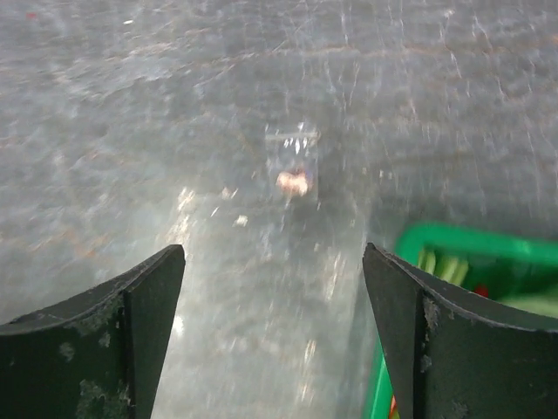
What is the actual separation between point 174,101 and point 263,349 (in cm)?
21.6

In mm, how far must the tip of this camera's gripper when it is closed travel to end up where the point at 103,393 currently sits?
83

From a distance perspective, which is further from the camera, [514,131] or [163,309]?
[514,131]

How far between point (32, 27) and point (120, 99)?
92 mm

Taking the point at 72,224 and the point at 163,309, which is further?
the point at 72,224

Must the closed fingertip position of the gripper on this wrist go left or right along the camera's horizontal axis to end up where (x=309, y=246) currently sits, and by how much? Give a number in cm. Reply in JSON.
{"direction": "right", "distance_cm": 2.9}

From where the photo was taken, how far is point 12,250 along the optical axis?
28.9 cm

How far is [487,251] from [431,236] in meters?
0.04

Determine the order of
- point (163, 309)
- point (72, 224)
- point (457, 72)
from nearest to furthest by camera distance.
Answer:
1. point (163, 309)
2. point (457, 72)
3. point (72, 224)

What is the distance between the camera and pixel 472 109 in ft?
0.86

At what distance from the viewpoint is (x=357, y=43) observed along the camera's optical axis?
0.26m

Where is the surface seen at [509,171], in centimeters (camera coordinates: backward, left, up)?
(-26.5, -18.3, 3.0)

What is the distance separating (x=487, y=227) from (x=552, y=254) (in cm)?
6.4

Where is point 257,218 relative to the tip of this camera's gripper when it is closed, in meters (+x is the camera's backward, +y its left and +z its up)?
(-0.128, 0.014, 0.011)

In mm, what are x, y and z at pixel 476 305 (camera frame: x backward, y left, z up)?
(-82, -48, -23)

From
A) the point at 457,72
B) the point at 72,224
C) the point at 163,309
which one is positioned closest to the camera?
the point at 163,309

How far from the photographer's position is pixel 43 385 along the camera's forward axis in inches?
2.38

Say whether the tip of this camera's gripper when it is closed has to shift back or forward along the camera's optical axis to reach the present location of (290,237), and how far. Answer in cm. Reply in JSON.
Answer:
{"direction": "forward", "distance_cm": 12.8}

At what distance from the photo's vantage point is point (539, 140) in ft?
0.86

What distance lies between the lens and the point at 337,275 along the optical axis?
277mm

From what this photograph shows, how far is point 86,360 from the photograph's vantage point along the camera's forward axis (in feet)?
0.24

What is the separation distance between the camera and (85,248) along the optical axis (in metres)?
0.28

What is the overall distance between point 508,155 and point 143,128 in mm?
291

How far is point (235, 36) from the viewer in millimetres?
267

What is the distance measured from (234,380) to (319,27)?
29.5cm

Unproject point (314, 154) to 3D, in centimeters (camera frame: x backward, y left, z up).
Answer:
(-27.1, -2.9, 4.4)

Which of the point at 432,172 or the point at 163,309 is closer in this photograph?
the point at 163,309
